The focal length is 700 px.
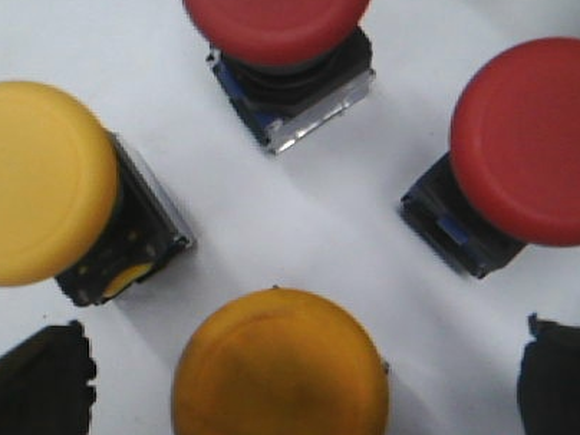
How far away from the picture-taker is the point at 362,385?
12.1 cm

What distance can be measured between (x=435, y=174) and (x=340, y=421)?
0.219ft

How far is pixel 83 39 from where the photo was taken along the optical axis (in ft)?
0.697

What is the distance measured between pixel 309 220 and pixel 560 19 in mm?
94

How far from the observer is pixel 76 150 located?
12.9cm

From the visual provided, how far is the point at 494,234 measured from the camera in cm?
15.7

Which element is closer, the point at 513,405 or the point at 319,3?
the point at 319,3

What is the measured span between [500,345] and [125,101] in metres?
0.128

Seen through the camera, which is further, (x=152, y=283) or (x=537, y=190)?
(x=152, y=283)

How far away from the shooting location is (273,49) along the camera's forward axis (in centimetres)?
13.0

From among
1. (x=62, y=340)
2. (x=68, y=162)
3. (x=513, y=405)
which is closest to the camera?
(x=62, y=340)

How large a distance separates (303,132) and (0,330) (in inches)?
4.00

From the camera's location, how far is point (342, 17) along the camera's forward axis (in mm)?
130

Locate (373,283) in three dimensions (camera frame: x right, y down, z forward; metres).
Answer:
(0.024, 0.019, 0.197)

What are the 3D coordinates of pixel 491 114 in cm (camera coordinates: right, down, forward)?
(3.6, -1.9, 12.6)

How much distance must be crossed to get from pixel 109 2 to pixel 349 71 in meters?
0.085

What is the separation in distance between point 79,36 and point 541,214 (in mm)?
150

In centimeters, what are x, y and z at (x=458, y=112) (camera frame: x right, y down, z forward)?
(3.1, -1.9, 12.9)

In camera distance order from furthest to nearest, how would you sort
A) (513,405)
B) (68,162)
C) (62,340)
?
(513,405), (68,162), (62,340)

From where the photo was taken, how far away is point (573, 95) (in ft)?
0.412

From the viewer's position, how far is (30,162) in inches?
5.09

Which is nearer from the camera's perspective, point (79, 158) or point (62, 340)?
point (62, 340)

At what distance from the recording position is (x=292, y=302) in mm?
124
